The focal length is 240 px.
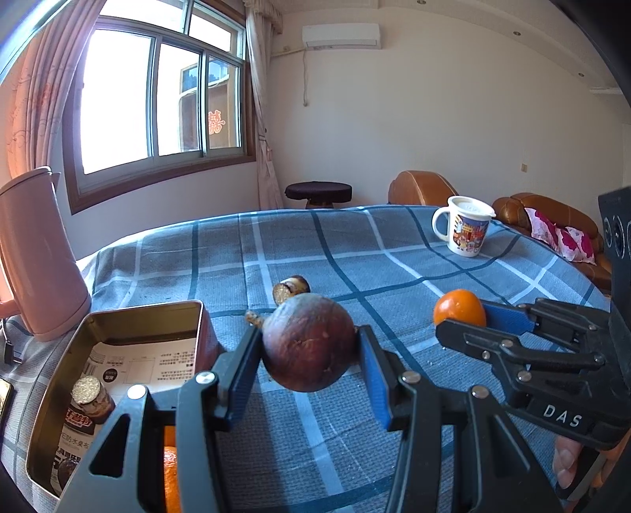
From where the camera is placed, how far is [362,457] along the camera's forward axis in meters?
0.121

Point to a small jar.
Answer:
[92,399]

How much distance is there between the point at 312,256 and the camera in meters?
0.375

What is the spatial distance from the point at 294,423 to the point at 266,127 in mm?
2539

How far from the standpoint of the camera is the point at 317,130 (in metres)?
2.168

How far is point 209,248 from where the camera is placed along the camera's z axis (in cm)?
35.5

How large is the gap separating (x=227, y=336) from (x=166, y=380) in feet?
0.257

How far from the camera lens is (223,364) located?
87mm

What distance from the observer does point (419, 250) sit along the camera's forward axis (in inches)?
16.28

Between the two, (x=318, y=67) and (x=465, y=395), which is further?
(x=318, y=67)

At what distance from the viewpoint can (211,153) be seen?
162.1 centimetres

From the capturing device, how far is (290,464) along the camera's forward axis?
0.118 meters

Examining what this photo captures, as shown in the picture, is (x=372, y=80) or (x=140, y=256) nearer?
(x=140, y=256)

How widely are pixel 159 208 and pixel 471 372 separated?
4.830 feet

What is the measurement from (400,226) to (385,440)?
1.269 ft

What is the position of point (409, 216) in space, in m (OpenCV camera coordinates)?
(0.204, -0.109, 0.450)

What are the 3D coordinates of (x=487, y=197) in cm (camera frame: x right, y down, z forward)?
(197.5, -80.3, 203.1)

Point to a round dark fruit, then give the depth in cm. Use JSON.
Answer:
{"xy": [308, 342], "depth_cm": 9.8}

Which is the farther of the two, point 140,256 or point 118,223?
point 118,223

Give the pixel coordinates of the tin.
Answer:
[59, 379]

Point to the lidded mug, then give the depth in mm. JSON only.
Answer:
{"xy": [463, 226], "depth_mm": 368}
